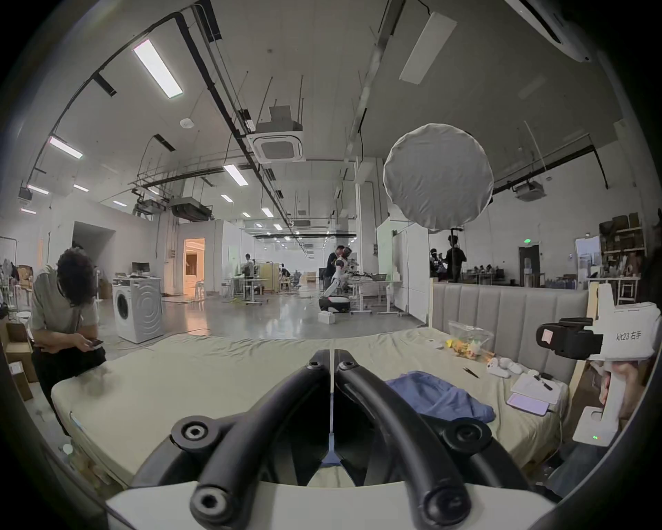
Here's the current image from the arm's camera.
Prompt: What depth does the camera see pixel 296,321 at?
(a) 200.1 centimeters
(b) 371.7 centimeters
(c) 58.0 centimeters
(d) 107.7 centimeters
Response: b

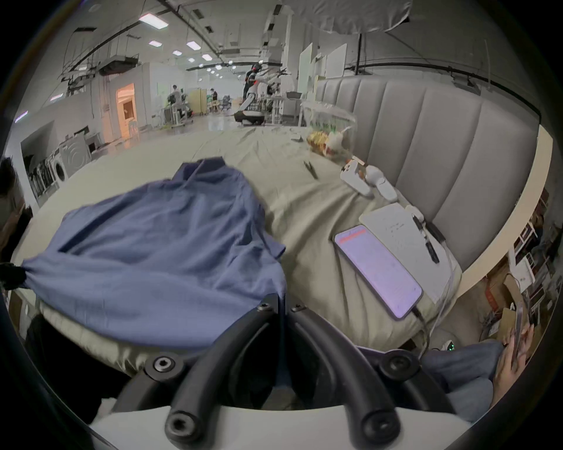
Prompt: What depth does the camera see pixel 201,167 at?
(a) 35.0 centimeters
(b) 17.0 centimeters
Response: a

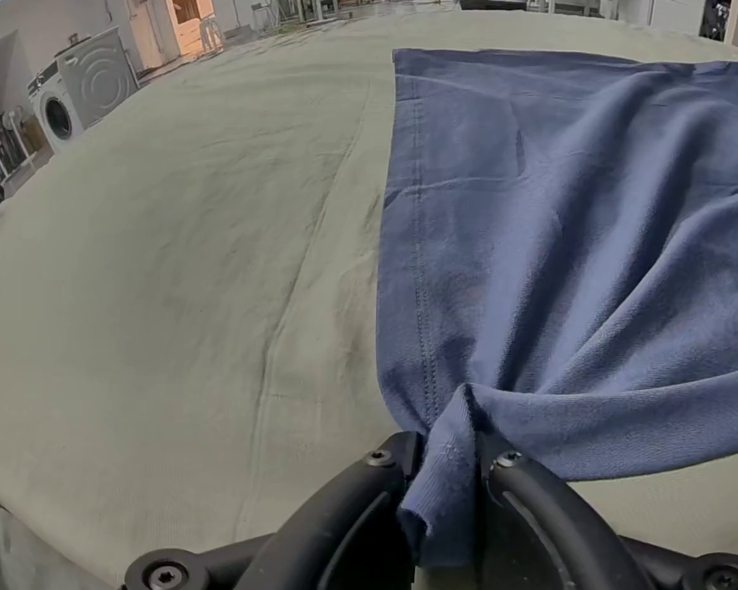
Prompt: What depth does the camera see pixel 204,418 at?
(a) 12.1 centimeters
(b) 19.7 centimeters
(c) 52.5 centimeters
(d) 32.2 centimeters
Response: a

